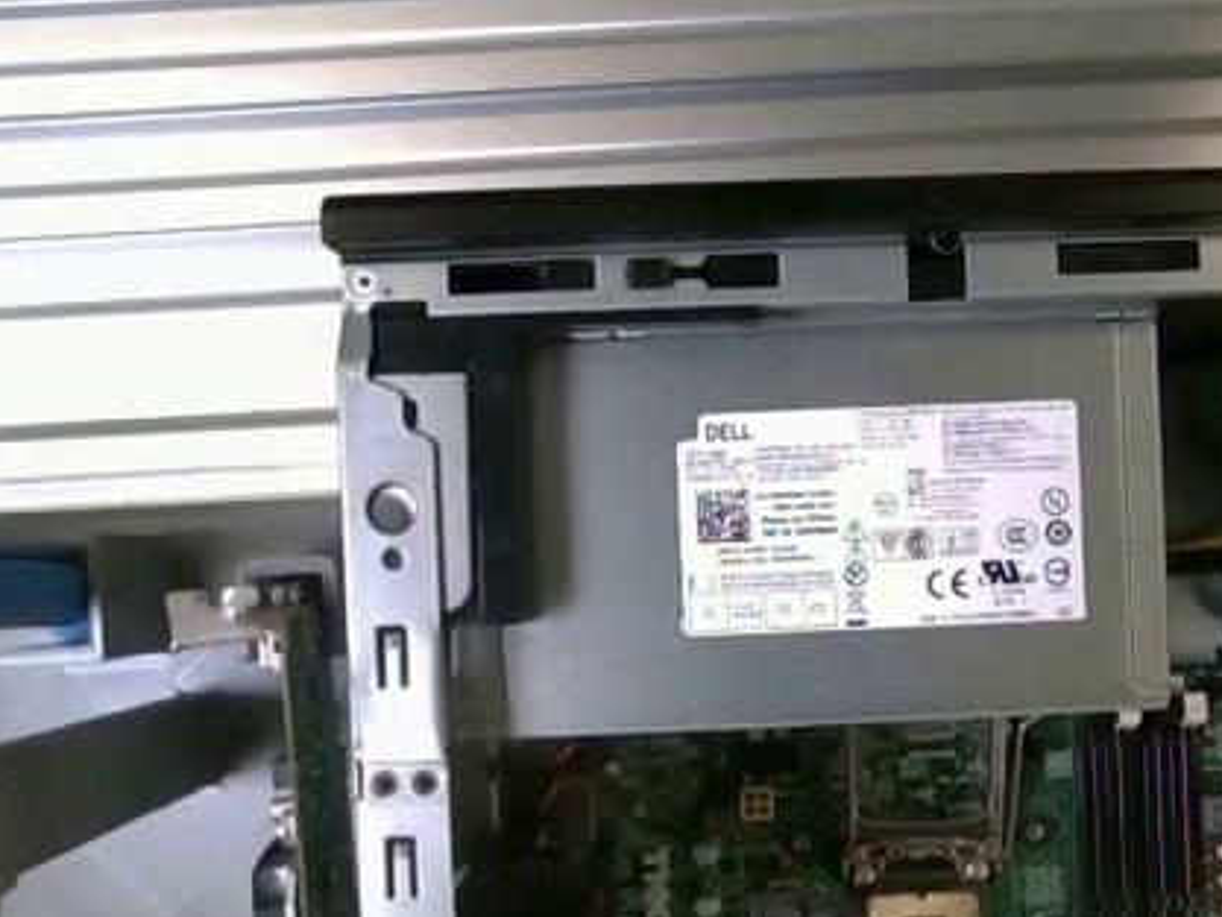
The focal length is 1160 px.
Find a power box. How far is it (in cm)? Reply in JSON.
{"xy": [824, 531], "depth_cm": 22.3}
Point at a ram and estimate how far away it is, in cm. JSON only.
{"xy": [1138, 868], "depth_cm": 36.5}
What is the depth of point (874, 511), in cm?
22.4
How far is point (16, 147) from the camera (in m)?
0.375
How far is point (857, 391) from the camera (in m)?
0.223
